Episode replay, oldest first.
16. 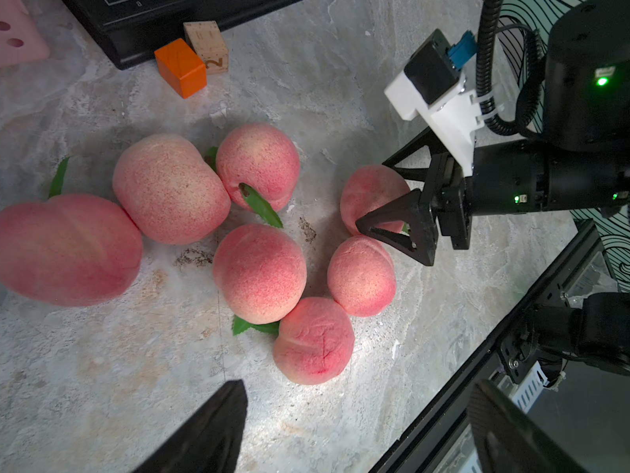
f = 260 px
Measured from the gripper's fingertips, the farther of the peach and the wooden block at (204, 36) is the wooden block.
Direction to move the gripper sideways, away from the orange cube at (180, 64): right.
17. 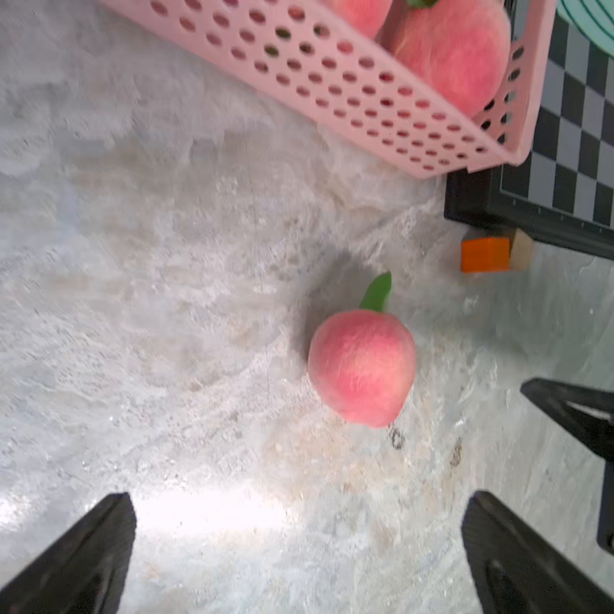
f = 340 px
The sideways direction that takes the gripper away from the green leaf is left.
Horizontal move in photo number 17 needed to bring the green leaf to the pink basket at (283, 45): left.
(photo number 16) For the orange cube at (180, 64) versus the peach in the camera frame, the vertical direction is up.
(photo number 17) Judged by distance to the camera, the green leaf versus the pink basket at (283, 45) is farther.
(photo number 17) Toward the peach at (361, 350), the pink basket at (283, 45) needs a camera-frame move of 5.0 centimeters right, 16.3 centimeters down and 3.1 centimeters forward.
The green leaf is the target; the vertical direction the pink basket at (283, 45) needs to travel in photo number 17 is down.
